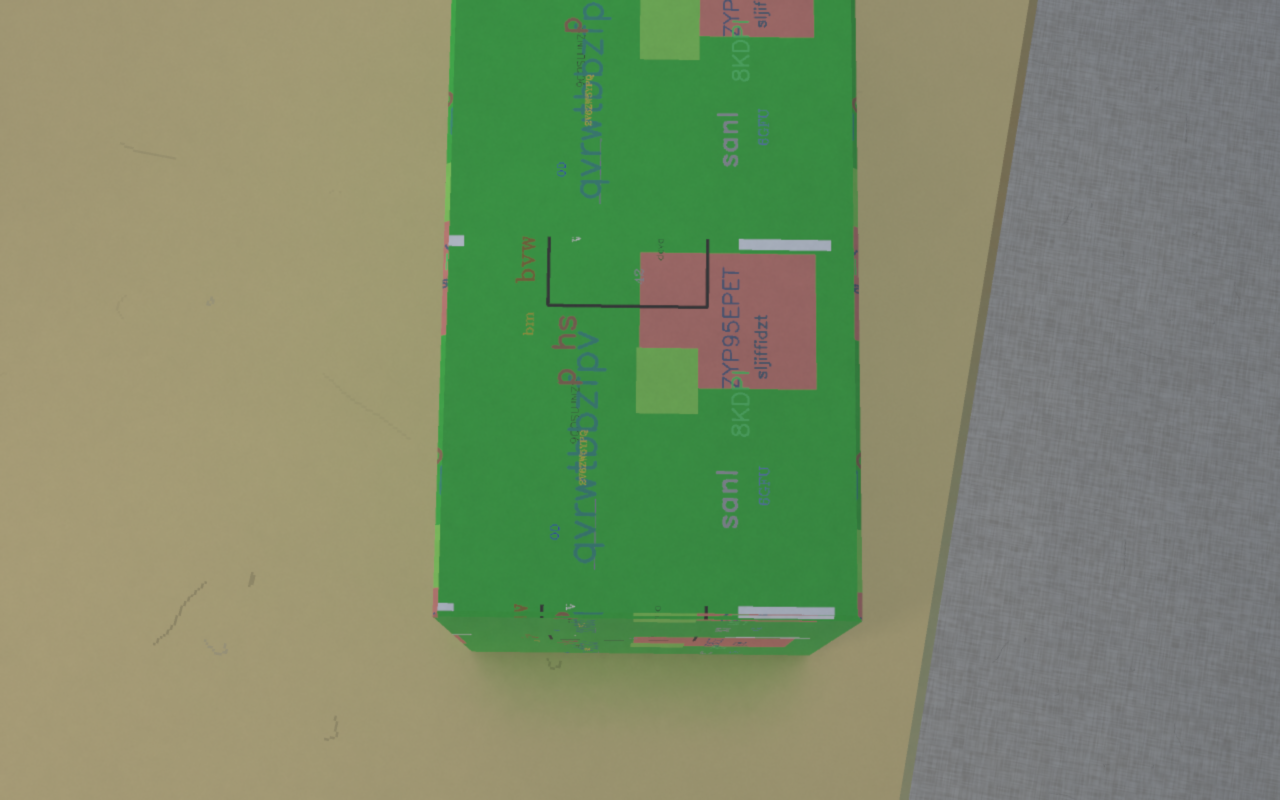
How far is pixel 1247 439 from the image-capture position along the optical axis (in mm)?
1195

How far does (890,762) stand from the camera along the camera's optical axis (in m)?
0.355

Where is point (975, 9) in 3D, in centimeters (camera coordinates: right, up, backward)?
(6.6, 7.7, -38.3)

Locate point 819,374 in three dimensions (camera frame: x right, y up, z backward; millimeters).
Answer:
(26, 4, -287)

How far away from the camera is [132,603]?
14.14 inches

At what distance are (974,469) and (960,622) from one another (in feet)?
0.308

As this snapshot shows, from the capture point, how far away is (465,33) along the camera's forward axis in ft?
0.972

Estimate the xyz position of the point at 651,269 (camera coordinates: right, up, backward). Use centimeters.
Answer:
(0.2, 1.9, -29.0)

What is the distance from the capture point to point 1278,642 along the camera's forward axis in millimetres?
1171

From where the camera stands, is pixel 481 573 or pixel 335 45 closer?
pixel 481 573

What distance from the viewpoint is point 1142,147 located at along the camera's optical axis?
1230 mm

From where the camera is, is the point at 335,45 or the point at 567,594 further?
the point at 335,45

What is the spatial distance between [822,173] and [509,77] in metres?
0.050

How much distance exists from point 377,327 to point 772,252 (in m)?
0.106

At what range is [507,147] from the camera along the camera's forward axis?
0.293 m

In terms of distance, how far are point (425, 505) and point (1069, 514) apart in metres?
0.877

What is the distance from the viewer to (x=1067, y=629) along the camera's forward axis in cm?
117.1

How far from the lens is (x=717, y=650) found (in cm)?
34.7

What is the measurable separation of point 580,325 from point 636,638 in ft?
0.197

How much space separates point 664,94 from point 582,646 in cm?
10.1
